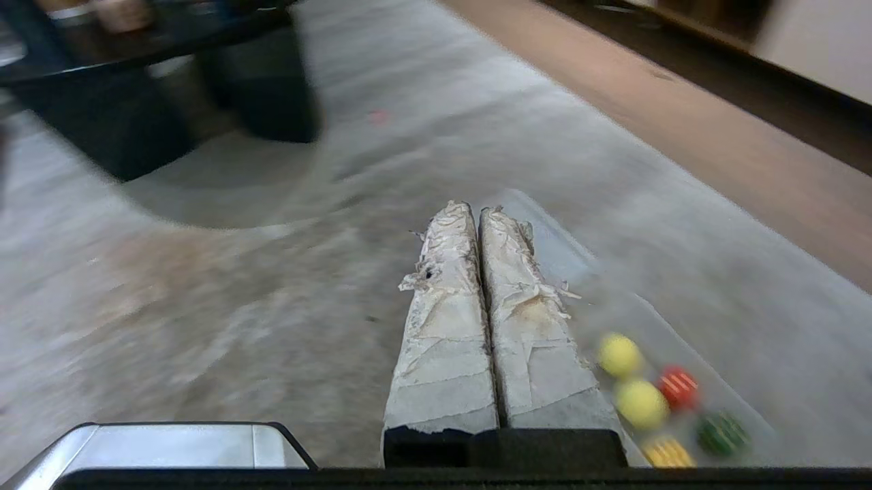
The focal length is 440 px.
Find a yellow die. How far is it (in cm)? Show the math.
Pixel: (667, 452)
Edges: (643, 452), (687, 452)
Size in the image = 687 − 643 = 44 px
True size ≈ 6.0 cm
Distance from the camera = focal length × true size ÷ size in the image = 440 × 6.0 ÷ 44 = 60.0 cm
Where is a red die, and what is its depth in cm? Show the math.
Pixel: (678, 387)
Edges: (664, 396), (694, 380)
Size in the image = √((694 − 664)² + (396 − 380)²) = 34 px
True size ≈ 5.1 cm
Distance from the camera = focal length × true size ÷ size in the image = 440 × 5.1 ÷ 34 = 66.0 cm
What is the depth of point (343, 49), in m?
1.55
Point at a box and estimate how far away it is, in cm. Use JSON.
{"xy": [654, 320], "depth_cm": 77.9}
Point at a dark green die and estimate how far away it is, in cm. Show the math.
Pixel: (722, 433)
Edges: (704, 451), (736, 419)
Size in the image = √((736 − 704)² + (451 − 419)²) = 45 px
True size ≈ 6.5 cm
Distance from the camera = focal length × true size ÷ size in the image = 440 × 6.5 ÷ 45 = 63.6 cm
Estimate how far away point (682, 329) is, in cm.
76.8
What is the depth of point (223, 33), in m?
0.72
